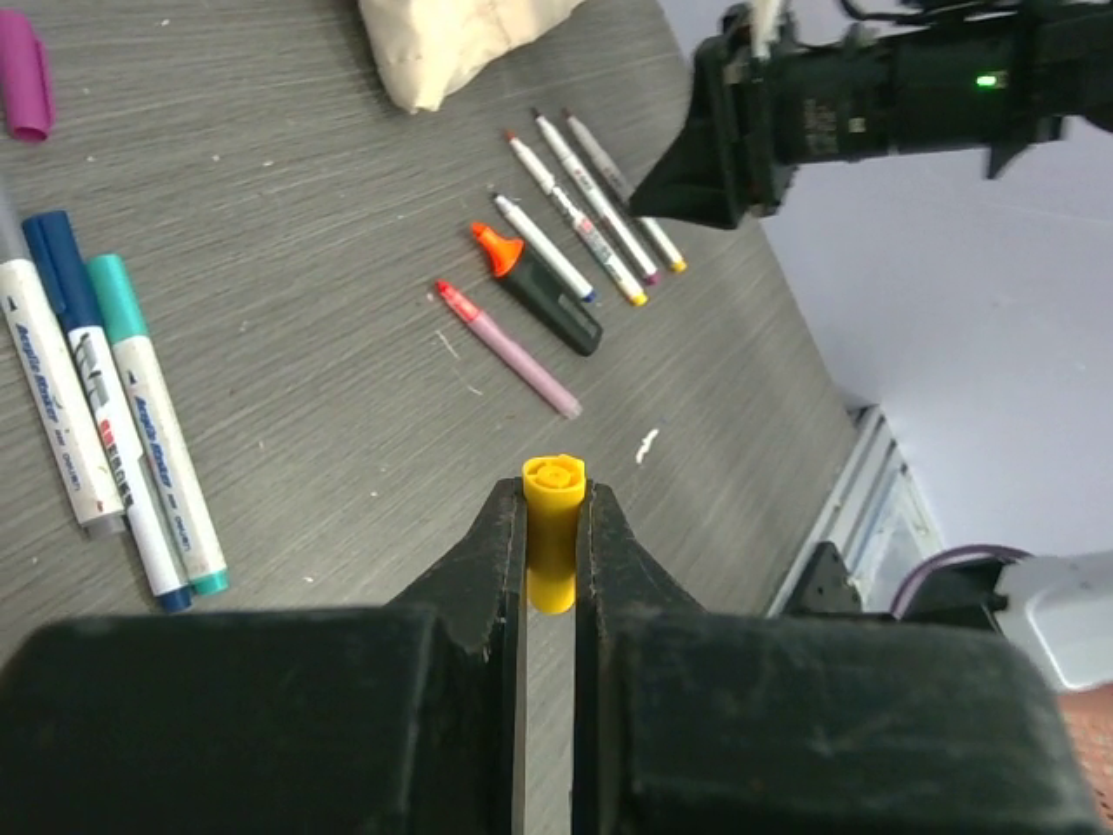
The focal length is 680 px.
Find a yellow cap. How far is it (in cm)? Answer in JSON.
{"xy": [553, 479], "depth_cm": 12.7}
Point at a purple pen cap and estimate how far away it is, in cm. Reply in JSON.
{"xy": [32, 87], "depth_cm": 22.8}
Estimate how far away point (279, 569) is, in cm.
25.8
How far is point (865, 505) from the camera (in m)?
0.62
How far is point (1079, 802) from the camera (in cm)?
3.0
